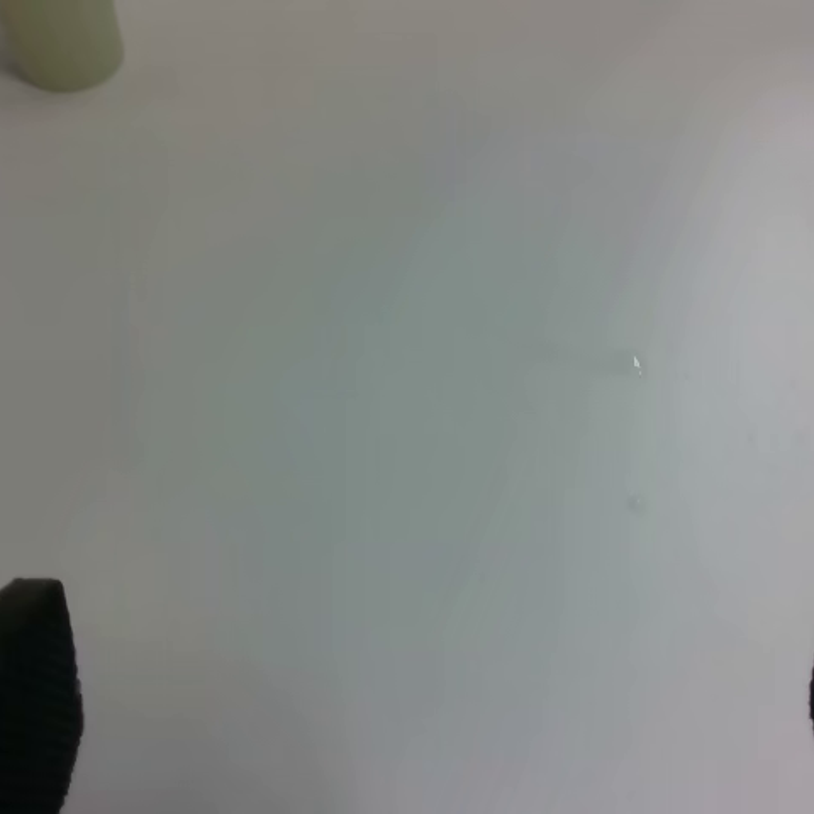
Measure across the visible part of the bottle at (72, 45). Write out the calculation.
True span ~ 5.4 cm
Edge pixels: (11, 45), (121, 45)
Span in pixels = 121 - 11 = 110 px
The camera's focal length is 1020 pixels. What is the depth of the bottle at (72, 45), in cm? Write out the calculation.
Depth = focal length * true span / span in pixels = 1020 * 5.4 / 110 = 50.1 cm
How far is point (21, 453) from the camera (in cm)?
40.7
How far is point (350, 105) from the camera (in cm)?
53.5
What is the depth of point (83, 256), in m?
0.471
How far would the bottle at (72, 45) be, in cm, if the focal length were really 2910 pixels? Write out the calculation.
Depth = focal length * true span / span in pixels = 2910 * 5.4 / 110 = 142.9 cm
